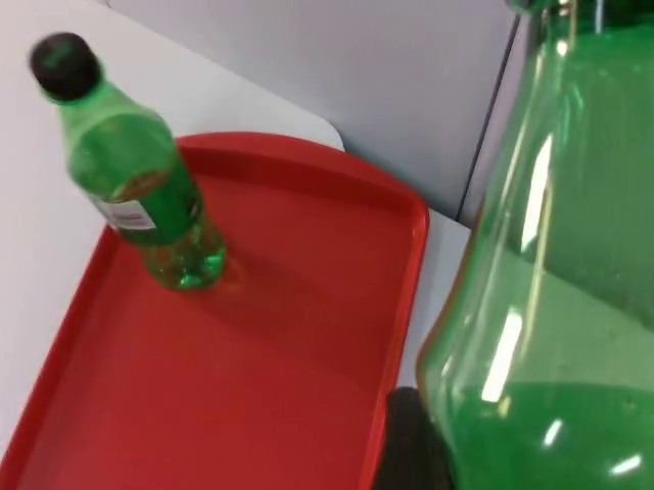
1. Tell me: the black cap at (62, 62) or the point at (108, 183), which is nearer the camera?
the black cap at (62, 62)
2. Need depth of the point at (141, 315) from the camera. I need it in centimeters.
49.8 centimeters
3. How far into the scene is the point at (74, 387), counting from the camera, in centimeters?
47.4 centimeters
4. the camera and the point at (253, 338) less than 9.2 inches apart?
no
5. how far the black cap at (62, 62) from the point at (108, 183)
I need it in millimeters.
74 millimeters
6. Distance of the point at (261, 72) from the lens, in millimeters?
554 millimeters
